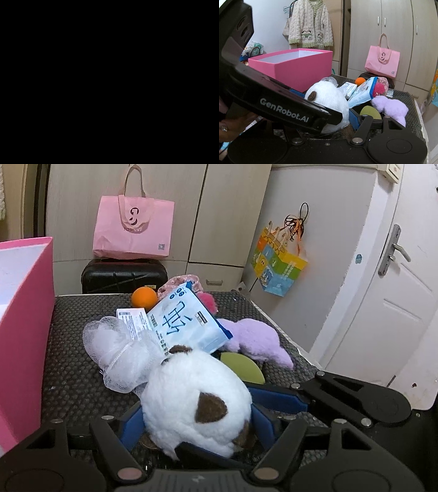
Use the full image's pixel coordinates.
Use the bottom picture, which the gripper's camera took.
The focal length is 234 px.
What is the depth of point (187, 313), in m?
0.277
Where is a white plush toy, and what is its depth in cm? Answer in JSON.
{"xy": [194, 403], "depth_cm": 12.7}
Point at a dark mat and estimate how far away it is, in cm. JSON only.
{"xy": [75, 371], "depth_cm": 23.0}
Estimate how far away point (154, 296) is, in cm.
33.6
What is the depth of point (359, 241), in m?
0.569
